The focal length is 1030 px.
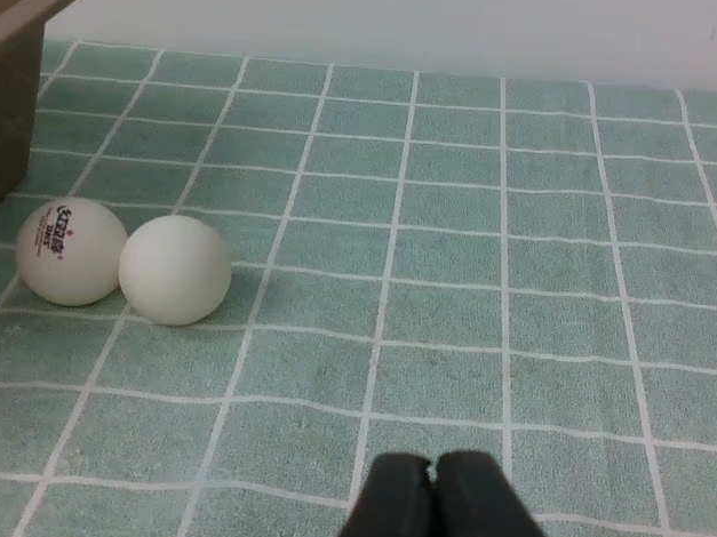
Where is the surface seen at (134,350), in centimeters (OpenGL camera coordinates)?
(-8.2, -3.0, -38.3)

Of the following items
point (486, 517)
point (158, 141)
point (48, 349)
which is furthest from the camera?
point (158, 141)

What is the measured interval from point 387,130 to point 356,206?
75 mm

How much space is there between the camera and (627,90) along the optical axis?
1.824ft

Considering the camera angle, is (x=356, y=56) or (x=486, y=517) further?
(x=356, y=56)

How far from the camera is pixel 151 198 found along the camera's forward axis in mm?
468

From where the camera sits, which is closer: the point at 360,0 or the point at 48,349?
the point at 48,349

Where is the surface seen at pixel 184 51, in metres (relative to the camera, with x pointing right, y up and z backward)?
(-0.100, 0.125, -0.600)

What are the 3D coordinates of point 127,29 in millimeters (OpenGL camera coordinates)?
(-132, 138, -601)

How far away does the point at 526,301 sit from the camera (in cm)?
40.8

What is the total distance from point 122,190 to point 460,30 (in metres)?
0.213

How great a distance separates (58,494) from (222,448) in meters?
0.052

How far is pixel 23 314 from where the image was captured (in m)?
0.399

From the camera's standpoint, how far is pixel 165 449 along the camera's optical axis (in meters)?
0.343

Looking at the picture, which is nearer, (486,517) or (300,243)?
(486,517)

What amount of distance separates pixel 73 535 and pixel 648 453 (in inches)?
7.21

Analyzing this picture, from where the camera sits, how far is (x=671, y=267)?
1.394 ft

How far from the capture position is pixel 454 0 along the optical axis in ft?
1.838

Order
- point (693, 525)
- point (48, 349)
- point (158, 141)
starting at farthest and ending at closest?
point (158, 141), point (48, 349), point (693, 525)

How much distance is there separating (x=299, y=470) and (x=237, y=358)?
0.061 m

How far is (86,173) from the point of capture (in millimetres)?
486

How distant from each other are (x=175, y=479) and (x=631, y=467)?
147 millimetres

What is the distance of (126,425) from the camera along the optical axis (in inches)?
13.84
